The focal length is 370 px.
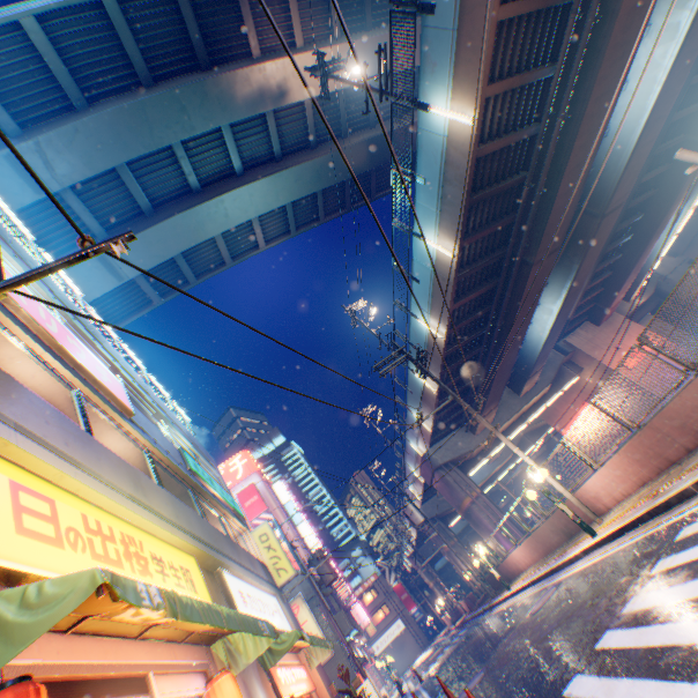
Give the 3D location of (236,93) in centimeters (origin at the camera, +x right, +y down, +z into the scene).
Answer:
(-578, -1321, 1892)

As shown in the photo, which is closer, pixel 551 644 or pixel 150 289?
pixel 551 644

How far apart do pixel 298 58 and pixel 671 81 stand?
56.2 feet

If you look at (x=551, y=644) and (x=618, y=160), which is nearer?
(x=551, y=644)

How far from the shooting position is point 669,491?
7453 millimetres

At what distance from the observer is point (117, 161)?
1771 centimetres

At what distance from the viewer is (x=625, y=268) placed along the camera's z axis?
29098 mm

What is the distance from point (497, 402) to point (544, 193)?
17.0 m

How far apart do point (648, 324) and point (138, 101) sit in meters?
21.3

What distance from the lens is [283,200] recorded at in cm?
2413

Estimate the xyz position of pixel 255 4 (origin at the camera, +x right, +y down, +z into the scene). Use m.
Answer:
(-4.72, -17.62, 18.64)

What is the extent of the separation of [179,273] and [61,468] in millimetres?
22100

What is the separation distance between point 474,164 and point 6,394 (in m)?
13.6

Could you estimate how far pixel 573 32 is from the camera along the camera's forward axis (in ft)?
35.4

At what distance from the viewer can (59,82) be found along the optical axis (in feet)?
53.3

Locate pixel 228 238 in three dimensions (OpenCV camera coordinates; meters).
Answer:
(-8.17, -7.54, 25.16)

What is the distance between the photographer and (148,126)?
57.8 ft

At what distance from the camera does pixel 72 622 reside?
12.5ft

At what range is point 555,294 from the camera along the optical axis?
73.9ft

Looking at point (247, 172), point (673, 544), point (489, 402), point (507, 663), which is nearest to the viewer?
point (673, 544)

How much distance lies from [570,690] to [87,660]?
5.80m

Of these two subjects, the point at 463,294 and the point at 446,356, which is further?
the point at 446,356

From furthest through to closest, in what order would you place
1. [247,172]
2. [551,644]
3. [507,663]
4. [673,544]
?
1. [247,172]
2. [507,663]
3. [551,644]
4. [673,544]
